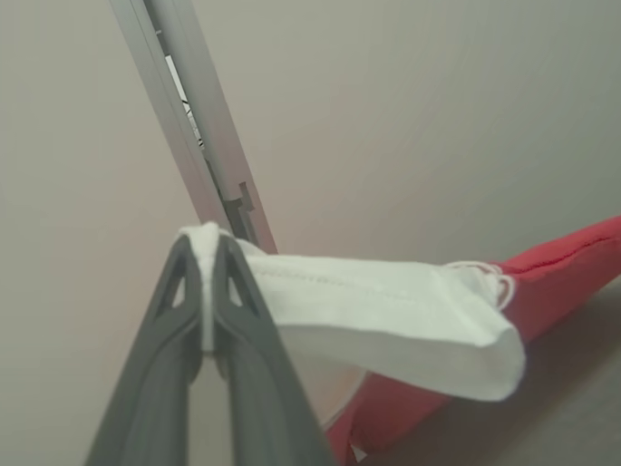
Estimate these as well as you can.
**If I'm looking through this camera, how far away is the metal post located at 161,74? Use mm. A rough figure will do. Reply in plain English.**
About 400 mm from the camera.

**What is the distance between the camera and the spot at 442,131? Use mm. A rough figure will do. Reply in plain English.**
Its depth is about 597 mm.

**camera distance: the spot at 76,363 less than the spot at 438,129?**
Yep.

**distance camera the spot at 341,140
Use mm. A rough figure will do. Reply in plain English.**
It's 527 mm away.

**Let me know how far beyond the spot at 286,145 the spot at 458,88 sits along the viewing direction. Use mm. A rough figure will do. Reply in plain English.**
Something like 100 mm.

